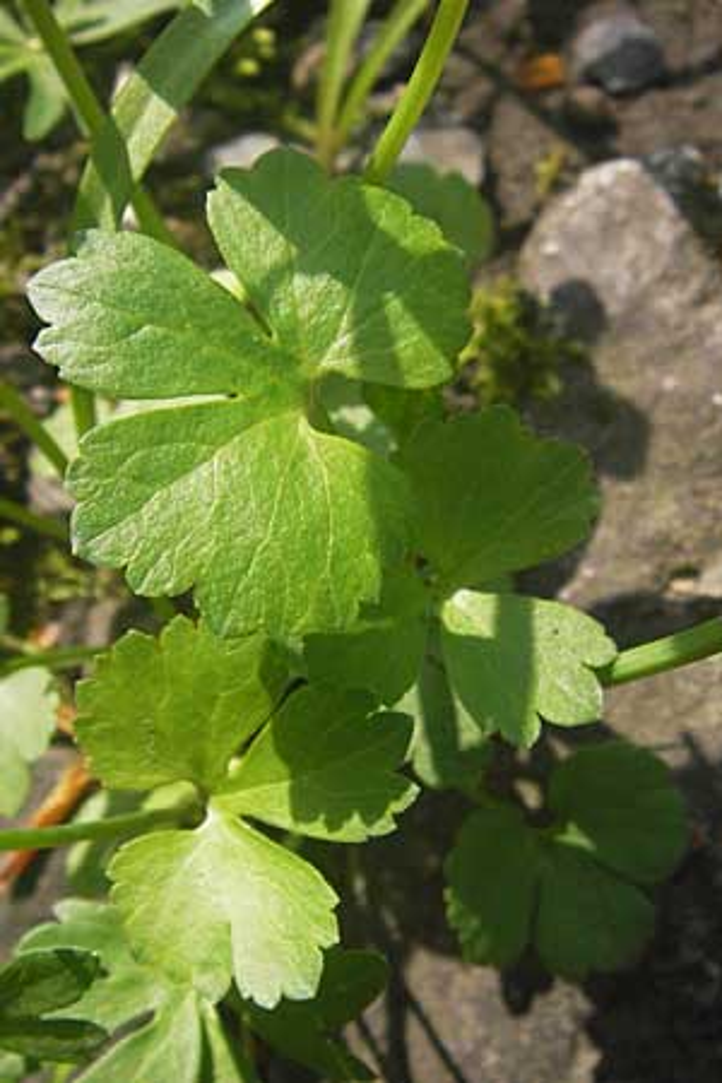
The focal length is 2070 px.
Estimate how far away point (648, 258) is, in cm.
36.5
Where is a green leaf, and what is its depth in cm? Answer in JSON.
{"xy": [261, 441], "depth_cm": 27.3}
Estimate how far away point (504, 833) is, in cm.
31.9
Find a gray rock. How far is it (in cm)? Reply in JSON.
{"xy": [619, 54], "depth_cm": 39.6}
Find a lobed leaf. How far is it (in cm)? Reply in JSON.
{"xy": [241, 516], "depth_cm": 27.0}
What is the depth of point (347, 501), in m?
0.27
